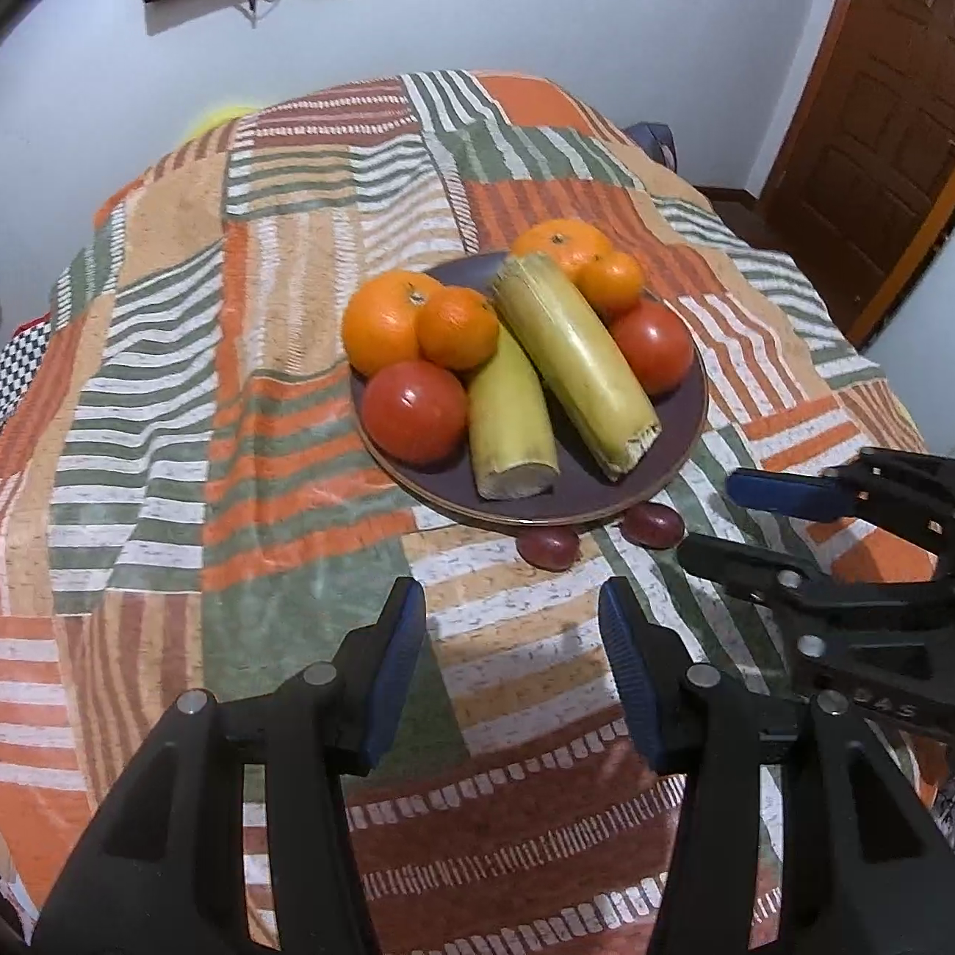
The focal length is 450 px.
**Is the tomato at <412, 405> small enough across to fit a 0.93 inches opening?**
No

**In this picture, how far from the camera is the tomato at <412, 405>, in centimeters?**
18.0 centimeters

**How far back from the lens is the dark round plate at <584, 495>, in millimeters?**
200 millimeters

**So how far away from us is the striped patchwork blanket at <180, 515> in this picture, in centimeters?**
18.4 centimeters

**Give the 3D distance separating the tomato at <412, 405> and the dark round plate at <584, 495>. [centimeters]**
8.4 centimeters

